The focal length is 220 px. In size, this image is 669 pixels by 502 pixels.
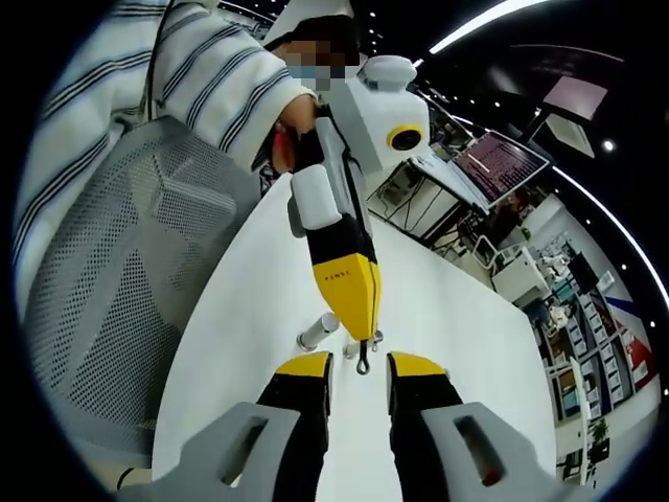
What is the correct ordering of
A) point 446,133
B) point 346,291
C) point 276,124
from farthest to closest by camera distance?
point 446,133 → point 276,124 → point 346,291

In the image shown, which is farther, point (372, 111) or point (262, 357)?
point (262, 357)

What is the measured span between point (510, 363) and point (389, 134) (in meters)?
0.673

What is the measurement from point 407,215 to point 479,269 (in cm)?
173.9

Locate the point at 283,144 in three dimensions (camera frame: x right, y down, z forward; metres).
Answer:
(-0.049, -0.083, 0.146)

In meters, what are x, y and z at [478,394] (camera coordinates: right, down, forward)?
(0.254, 0.273, 0.321)

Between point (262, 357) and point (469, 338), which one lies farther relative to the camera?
point (469, 338)

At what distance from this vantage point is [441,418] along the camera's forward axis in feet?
0.163

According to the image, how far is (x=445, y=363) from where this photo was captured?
0.336 metres

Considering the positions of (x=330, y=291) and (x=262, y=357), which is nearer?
(x=330, y=291)

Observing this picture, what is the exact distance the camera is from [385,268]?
0.414m

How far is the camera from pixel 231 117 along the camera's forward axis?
132 millimetres

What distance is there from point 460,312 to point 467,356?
115 millimetres

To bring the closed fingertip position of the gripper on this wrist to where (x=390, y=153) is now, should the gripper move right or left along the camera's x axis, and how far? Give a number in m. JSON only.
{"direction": "right", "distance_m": 0.026}

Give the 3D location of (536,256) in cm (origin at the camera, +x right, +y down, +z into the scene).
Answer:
(425.6, 0.6, 372.4)

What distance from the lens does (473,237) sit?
1.907 meters

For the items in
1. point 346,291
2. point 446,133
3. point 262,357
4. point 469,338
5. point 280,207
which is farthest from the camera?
point 446,133

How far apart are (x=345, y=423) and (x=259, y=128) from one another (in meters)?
0.295

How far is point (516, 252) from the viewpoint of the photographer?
8.853 feet

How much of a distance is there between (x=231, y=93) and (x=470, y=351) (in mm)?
557

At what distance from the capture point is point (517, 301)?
9.343 ft

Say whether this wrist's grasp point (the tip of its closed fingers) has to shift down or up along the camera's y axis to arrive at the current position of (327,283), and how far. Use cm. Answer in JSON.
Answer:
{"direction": "up", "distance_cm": 4.8}

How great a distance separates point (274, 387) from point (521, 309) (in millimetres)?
4079

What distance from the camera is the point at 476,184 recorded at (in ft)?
1.811

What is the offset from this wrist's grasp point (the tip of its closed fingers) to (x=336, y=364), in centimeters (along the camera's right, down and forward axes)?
(-2.0, 6.7, 11.8)

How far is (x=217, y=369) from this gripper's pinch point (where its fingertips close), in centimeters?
14.8

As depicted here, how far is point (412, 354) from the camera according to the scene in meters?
0.315
